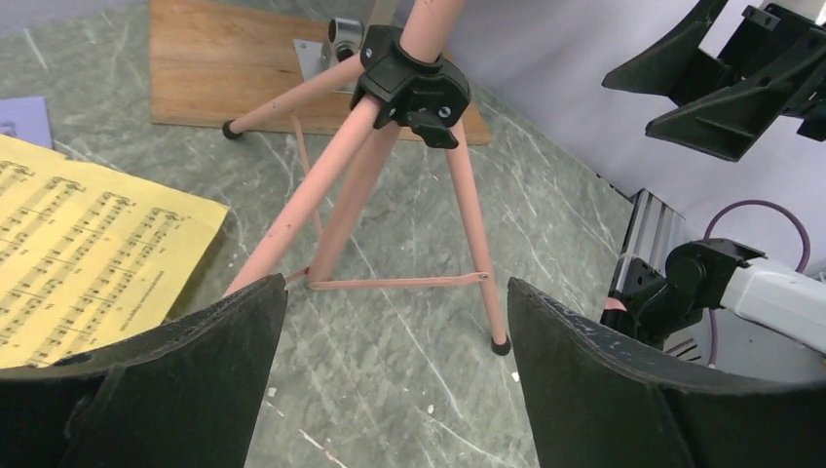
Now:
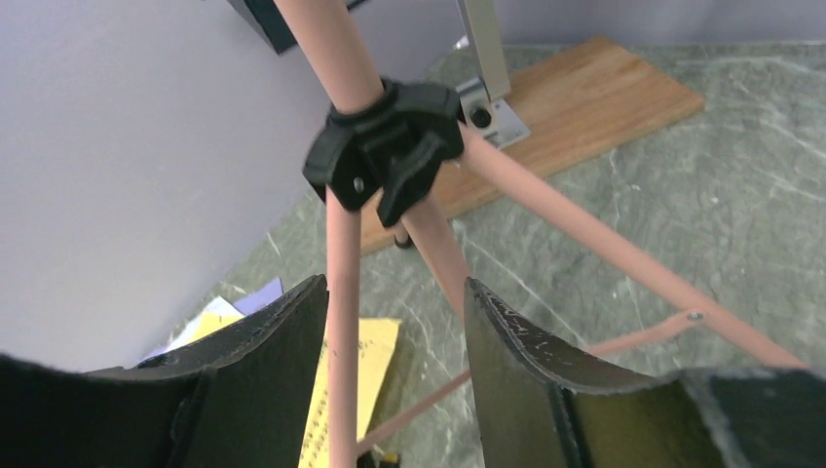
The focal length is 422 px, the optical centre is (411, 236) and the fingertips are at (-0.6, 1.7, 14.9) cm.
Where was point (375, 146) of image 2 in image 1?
[420, 94]
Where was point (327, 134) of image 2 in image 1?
[392, 63]
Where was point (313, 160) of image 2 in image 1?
[376, 78]
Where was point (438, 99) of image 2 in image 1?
[464, 86]
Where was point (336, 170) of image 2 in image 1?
[394, 96]
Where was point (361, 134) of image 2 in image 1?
[418, 80]
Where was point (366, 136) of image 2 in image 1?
[417, 84]
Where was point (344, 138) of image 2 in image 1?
[409, 77]
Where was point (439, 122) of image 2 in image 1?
[460, 101]
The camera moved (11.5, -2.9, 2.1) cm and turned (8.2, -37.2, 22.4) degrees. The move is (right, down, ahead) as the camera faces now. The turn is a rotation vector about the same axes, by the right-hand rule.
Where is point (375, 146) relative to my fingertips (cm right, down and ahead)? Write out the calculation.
Match in image 1: (420, 94)
Lens distortion: small
Without the rotation = (420, 94) rotated by (-8.2, 37.2, -22.4) degrees = (668, 85)
Disparity in x = 668 - 375 = 293 px
Pixels from centre = 668 - 411 = 257 px
Depth = (focal length · move right - pixels from centre · move ahead) / disparity = (422 · 11.5 - 257 · 2.1) / 293 = (4853 - 539.7) / 293 = 4313.3 / 293 = 14.7 cm
Right of the camera = (x - centre x) · depth / focal length = (375 - 411) · 14.7 / 422 = -1.3 cm
Down from the camera = (y - centre y) · depth / focal length = (146 - 236) · 14.7 / 422 = -3.1 cm
From the fingertips = (right, down, depth) - fingertips = (-1.3, -3.1, 14.7) - (-0.6, 1.7, 14.9) = (-0.7, -4.8, -0.2) cm
Between the fingers? no
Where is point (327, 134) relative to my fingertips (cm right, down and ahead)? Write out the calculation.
Match in image 1: (392, 63)
Lens distortion: small
Without the rotation = (392, 63) rotated by (-8.2, 37.2, -22.4) degrees = (620, 75)
Disparity in x = 620 - 327 = 293 px
Pixels from centre = 620 - 411 = 209 px
Depth = (focal length · move right - pixels from centre · move ahead) / disparity = (422 · 11.5 - 209 · 2.1) / 293 = (4853 - 438.9) / 293 = 4414.1 / 293 = 15.1 cm
Right of the camera = (x - centre x) · depth / focal length = (327 - 411) · 15.1 / 422 = -3.0 cm
Down from the camera = (y - centre y) · depth / focal length = (134 - 236) · 15.1 / 422 = -3.6 cm
From the fingertips = (right, down, depth) - fingertips = (-3.0, -3.6, 15.1) - (-0.6, 1.7, 14.9) = (-2.4, -5.3, 0.2) cm
Between the fingers? no
